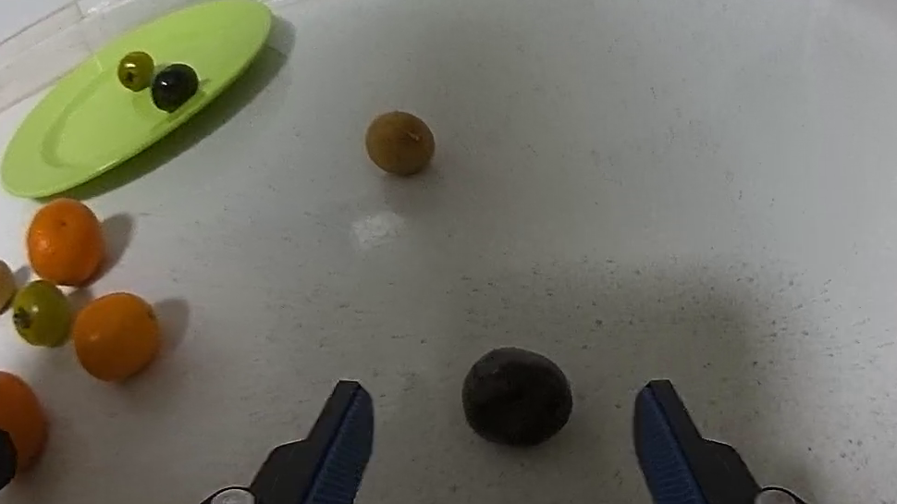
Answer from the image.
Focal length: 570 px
Question: In a camera coordinate system whose z axis points into the scene, would the tan round fruit at pixel column 399, row 142 sit at a higher z than the dark round fruit at pixel column 518, row 393?
Answer: Yes

Question: A laser rangefinder at the camera fires one pulse that strikes both the tan round fruit at pixel column 399, row 142 and the dark round fruit at pixel column 518, row 393. Does the reflection off the tan round fruit at pixel column 399, row 142 come back later?
Answer: Yes

